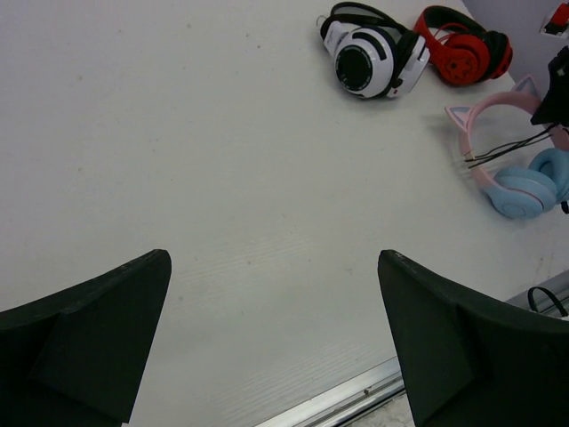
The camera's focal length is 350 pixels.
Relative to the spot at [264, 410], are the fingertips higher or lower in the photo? higher
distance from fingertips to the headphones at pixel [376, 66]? ~0.428 m
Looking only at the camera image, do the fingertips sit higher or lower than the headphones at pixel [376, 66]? lower
